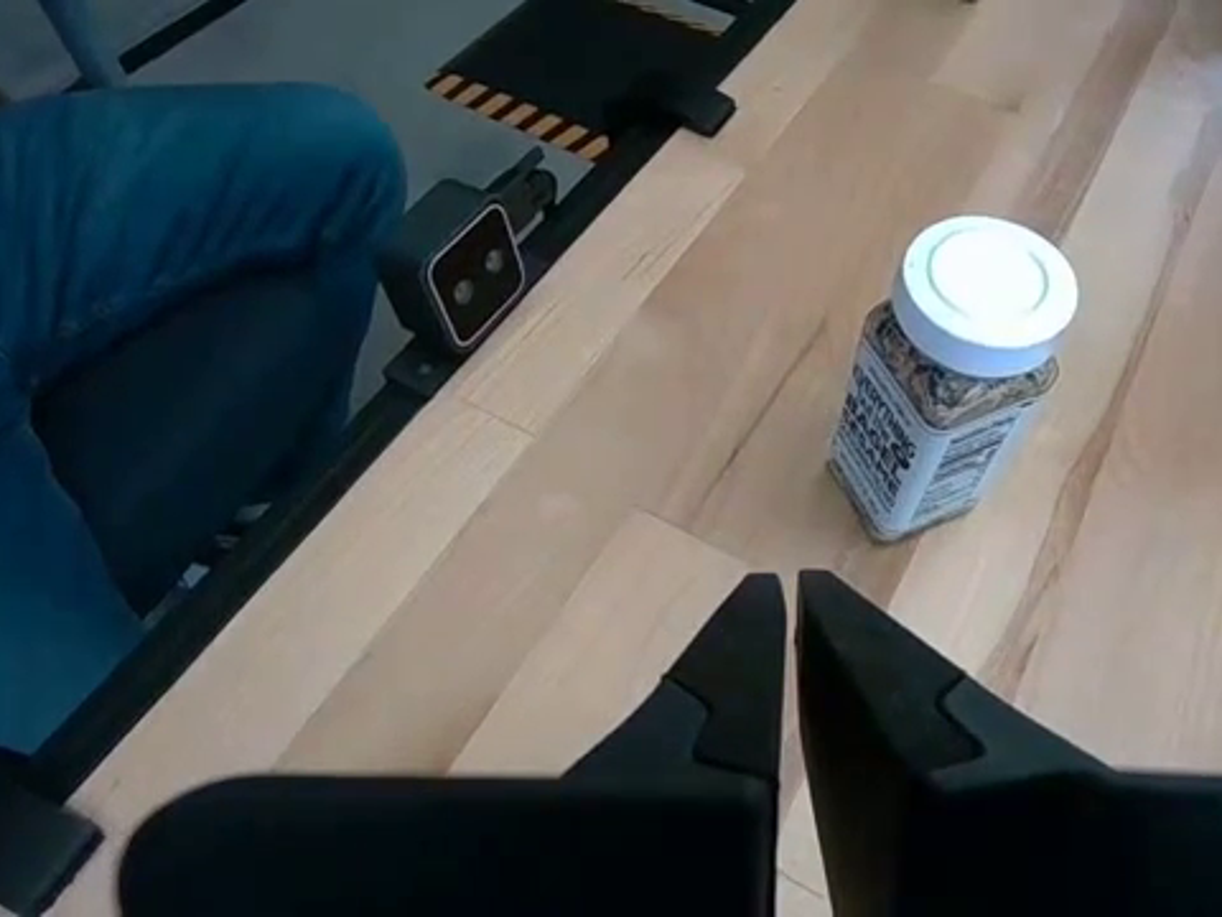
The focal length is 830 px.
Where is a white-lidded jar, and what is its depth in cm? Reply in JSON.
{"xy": [953, 373], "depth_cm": 20.8}
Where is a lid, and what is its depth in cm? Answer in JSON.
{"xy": [983, 301], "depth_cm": 20.1}
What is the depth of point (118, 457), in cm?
49.4
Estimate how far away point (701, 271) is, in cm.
34.9
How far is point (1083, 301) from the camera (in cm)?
34.3
